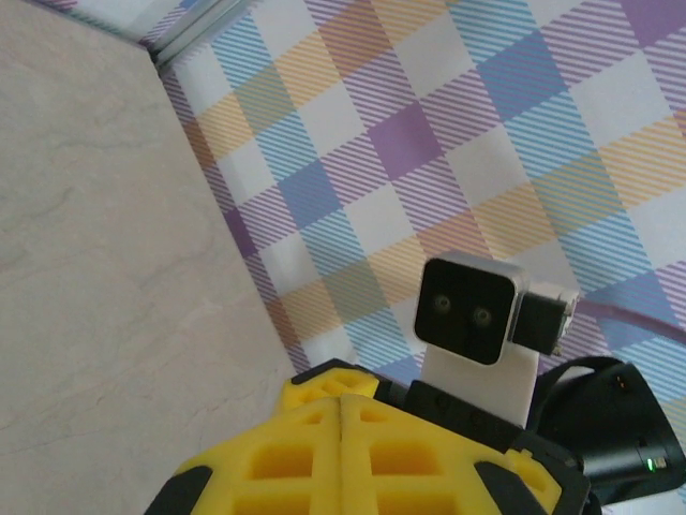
[request] Depth estimate for the point at column 583, row 236, please.
a: 31.9 cm
b: 56.8 cm
[reply] b
[request] Tell me how far it is between the point at column 233, row 366 and the point at column 42, row 447.
a: 13.7 cm
b: 24.1 cm
[reply] b
[request] How far into the scene is the point at column 233, row 366, counting from the camera?
a: 54.6 cm
b: 109.5 cm
[reply] a
[request] Looking from the camera, how much further away is the point at column 602, row 287 than the point at column 474, row 400?
a: 55.0 cm
b: 27.4 cm
c: 77.9 cm
d: 38.8 cm
[reply] d
[request] Along the viewing direction, how far away is the point at column 443, row 103?
a: 256.2 cm
b: 158.2 cm
c: 60.3 cm
d: 97.7 cm
[reply] c
[request] Checking: how far is the point at column 42, row 447 from my camera right now?
a: 32.5 cm
b: 21.0 cm
[reply] a
